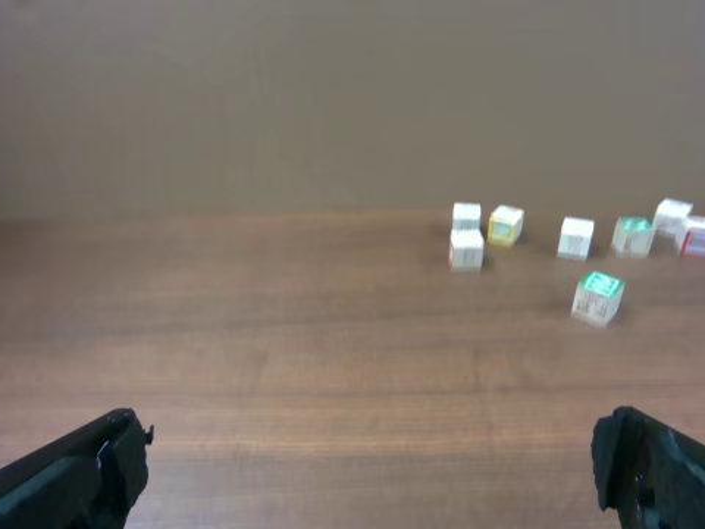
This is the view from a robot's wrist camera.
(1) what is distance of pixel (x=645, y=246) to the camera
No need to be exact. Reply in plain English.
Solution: The z-distance from the camera to pixel (x=645, y=246) is 48 centimetres.
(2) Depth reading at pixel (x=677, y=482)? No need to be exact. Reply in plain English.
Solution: The z-distance from the camera to pixel (x=677, y=482) is 7 centimetres.
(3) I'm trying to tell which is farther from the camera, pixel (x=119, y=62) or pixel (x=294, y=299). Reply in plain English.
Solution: Between pixel (x=119, y=62) and pixel (x=294, y=299), the object deeper in the scene is pixel (x=119, y=62).
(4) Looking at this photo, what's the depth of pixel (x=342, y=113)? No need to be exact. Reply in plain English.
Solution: From the lens, pixel (x=342, y=113) is about 56 centimetres away.
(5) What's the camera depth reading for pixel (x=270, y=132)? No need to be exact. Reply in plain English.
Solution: The z-distance from the camera to pixel (x=270, y=132) is 57 centimetres.
